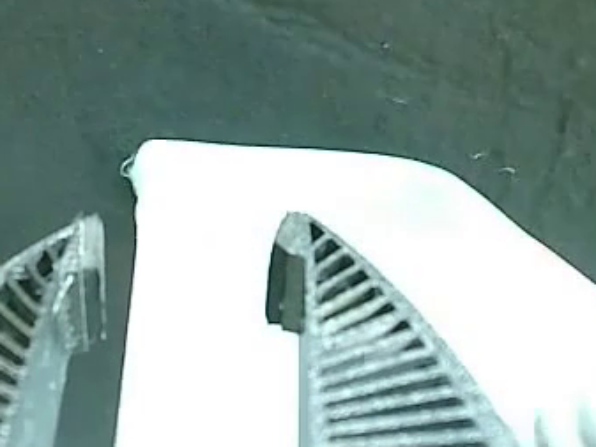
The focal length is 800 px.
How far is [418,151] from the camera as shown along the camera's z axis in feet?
1.09

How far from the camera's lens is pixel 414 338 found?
4.42 inches

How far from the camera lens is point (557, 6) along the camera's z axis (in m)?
0.33

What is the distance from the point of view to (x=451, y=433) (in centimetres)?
9.4

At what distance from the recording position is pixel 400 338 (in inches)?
4.43

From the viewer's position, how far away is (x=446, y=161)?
1.082 ft

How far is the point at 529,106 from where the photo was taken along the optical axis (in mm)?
327

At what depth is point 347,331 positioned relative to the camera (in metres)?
0.11
